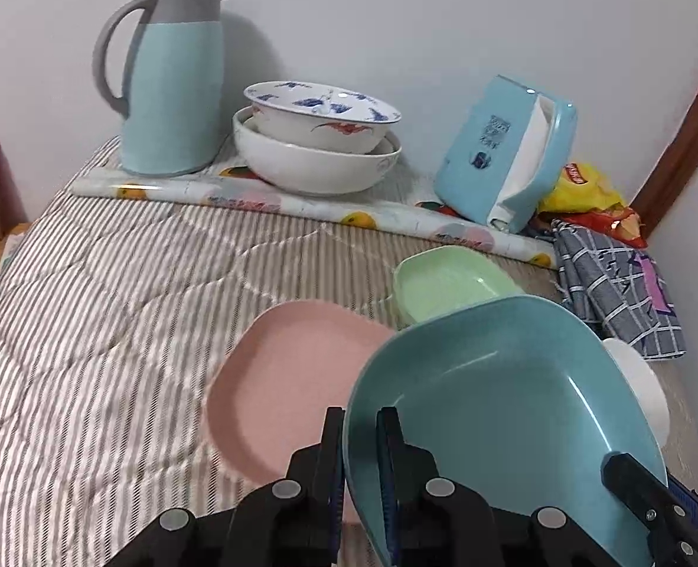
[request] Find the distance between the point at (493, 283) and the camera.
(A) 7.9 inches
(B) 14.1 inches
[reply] (B) 14.1 inches
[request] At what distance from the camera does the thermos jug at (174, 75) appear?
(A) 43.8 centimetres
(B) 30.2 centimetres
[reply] (B) 30.2 centimetres
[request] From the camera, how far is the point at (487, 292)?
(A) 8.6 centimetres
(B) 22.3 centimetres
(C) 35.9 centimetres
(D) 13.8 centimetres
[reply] (C) 35.9 centimetres
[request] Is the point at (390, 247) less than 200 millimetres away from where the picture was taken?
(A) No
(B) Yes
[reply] (A) No
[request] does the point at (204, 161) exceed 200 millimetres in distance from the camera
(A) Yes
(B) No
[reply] (A) Yes
